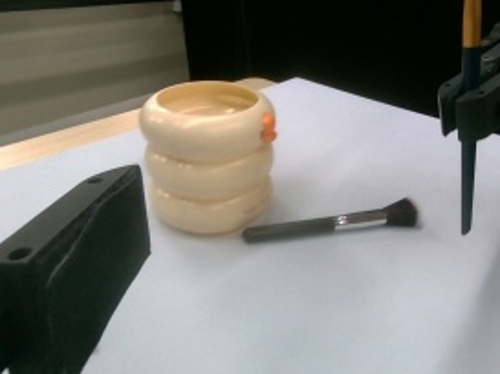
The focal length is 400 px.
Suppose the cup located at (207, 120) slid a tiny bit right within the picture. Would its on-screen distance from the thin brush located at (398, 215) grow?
no
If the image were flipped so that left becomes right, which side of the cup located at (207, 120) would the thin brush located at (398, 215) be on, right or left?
left
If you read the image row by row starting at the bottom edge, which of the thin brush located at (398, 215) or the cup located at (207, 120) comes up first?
the thin brush
